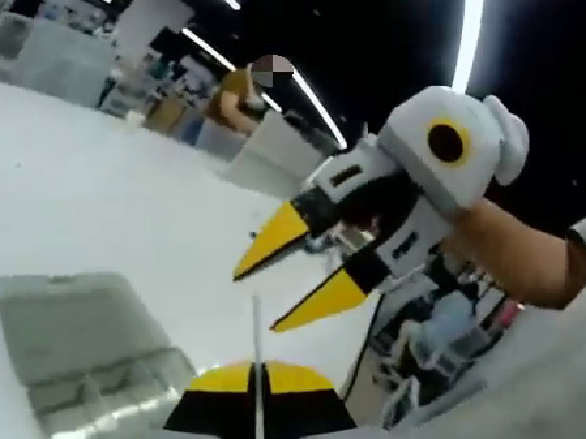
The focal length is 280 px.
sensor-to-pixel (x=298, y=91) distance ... 177.7in
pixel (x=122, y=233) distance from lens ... 15.4in
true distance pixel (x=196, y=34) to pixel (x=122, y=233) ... 184.6in
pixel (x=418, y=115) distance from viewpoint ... 5.7in
